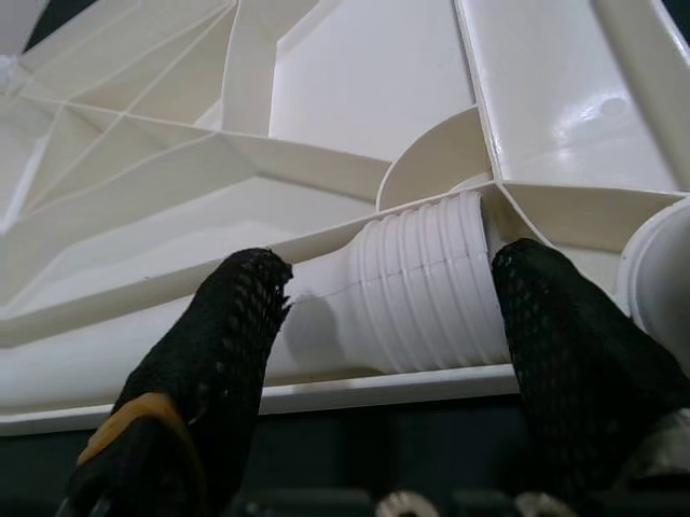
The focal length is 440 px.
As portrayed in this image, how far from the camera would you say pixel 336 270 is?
0.129 meters

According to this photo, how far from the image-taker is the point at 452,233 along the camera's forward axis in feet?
0.363

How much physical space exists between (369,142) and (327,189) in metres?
0.031

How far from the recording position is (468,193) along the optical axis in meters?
0.121

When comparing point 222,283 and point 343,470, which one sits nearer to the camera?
point 222,283

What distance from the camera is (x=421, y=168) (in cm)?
15.8

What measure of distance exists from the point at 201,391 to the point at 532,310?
0.059 m

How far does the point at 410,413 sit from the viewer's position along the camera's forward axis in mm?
153

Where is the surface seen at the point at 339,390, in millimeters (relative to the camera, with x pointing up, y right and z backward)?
(-41, -2, -133)

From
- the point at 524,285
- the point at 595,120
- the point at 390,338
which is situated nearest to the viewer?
the point at 524,285

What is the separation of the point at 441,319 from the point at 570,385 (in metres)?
0.043

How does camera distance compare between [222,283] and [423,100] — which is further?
[423,100]

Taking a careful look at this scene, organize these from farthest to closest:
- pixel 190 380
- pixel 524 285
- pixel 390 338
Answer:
pixel 390 338 > pixel 524 285 > pixel 190 380

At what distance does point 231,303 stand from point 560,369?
0.185 ft

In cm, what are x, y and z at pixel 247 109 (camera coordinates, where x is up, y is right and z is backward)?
(8.3, -5.6, -24.5)

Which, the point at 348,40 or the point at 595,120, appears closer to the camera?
the point at 595,120

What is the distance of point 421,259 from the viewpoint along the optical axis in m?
0.112

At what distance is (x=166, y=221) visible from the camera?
0.265m

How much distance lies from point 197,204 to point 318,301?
0.159 m

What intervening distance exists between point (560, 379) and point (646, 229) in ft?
0.140

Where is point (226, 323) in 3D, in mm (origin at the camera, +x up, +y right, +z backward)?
(-11, -19, -71)

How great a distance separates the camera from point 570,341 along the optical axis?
0.068 metres

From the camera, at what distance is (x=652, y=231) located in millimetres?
89
